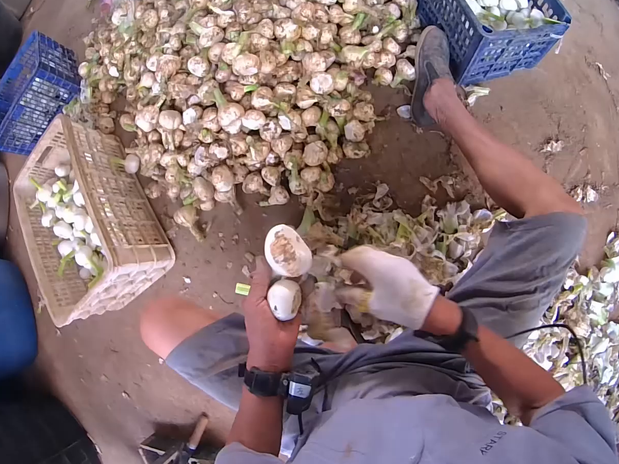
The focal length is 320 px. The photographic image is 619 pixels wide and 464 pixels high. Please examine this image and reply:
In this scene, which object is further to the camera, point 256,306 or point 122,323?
point 122,323

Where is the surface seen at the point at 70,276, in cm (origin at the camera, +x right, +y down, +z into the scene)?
(-74.3, 15.2, 77.4)

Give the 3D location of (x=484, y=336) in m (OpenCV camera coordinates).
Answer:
(0.215, 0.130, 0.328)

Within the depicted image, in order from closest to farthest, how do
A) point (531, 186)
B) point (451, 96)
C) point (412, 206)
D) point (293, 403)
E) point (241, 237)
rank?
1. point (293, 403)
2. point (531, 186)
3. point (451, 96)
4. point (412, 206)
5. point (241, 237)

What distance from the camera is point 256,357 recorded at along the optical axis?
1.279ft

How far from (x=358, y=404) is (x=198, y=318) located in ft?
0.97

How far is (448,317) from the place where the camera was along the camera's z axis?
341mm

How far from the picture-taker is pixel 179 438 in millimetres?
840

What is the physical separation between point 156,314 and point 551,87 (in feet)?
3.80

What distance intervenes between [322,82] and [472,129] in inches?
13.54

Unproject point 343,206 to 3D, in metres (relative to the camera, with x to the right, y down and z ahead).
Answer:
(0.082, -0.060, 0.759)

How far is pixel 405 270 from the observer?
1.207ft

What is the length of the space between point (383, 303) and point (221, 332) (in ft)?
0.93

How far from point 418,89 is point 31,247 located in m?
1.15

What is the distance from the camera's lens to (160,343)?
47.3 cm

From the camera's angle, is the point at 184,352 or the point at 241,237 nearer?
the point at 184,352

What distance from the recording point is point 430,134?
2.361 feet

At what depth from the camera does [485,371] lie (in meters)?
0.34

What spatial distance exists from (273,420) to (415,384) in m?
0.21

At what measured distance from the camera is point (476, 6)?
53.8cm

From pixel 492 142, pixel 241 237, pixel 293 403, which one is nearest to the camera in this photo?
pixel 293 403

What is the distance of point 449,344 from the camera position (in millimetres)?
345
